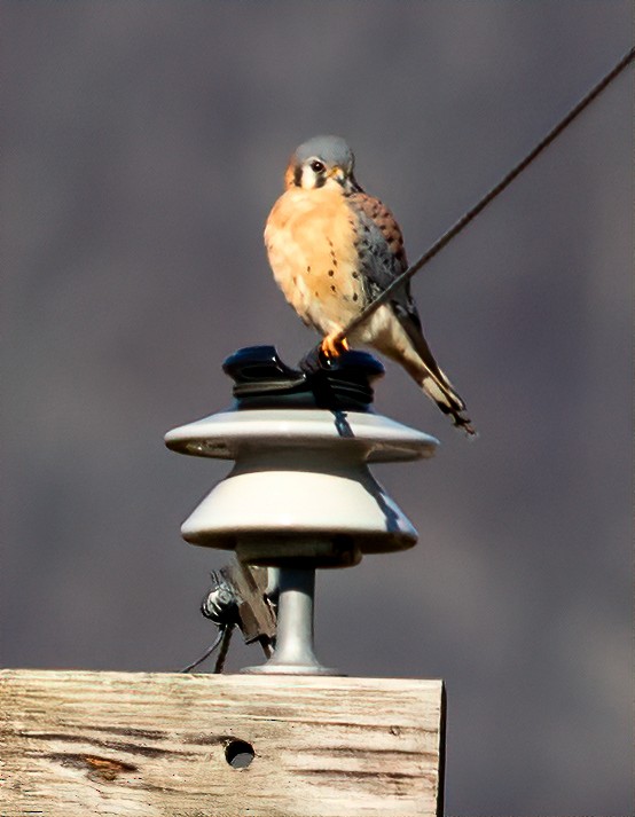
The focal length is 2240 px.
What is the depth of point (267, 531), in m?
1.090
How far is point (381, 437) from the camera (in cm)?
108.8
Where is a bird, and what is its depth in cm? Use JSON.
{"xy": [350, 266], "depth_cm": 157.3}
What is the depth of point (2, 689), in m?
1.053
